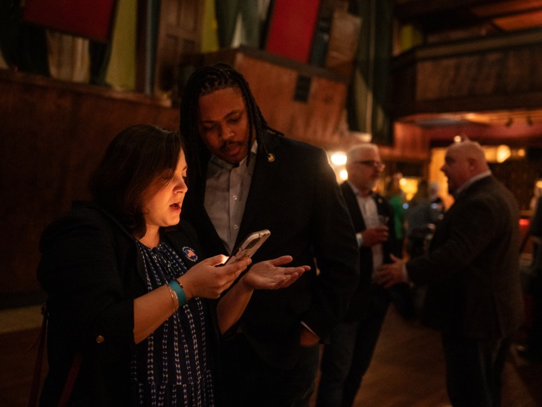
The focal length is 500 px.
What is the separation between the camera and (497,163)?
37.0 feet

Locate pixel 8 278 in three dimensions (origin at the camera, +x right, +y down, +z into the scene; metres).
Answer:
(-2.70, 0.77, 5.12)

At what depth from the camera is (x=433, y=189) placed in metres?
8.16

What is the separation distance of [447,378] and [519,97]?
291 inches

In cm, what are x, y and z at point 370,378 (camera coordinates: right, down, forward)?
(78, 137, 389)

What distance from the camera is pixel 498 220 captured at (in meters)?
2.52

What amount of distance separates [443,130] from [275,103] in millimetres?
6045

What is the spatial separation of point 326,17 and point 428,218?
15.4 feet

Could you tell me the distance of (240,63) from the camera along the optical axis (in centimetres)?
659

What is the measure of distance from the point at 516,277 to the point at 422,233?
3.27 metres

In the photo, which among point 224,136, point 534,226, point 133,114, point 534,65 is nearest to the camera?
point 224,136

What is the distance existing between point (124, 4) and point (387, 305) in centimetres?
531

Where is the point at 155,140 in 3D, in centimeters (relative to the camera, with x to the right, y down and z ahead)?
(-29, -16, 126)

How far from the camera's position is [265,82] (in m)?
7.03

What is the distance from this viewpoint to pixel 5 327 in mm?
4664

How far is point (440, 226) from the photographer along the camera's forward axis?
2746 millimetres

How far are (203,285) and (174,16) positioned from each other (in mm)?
6428

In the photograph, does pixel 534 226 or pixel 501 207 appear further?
pixel 534 226

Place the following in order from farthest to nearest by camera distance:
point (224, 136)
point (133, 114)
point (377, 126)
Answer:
1. point (377, 126)
2. point (133, 114)
3. point (224, 136)

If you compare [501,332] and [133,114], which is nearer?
[501,332]

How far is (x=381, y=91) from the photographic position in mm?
10258

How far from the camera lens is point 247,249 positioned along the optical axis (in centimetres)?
128

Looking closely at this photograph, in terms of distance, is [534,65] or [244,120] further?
[534,65]
